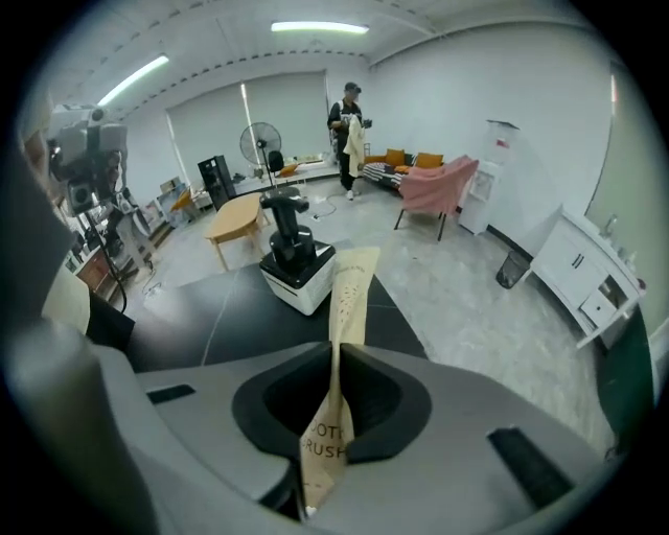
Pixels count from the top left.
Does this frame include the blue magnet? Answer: No
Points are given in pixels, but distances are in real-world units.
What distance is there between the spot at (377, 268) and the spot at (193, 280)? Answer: 6.4 feet
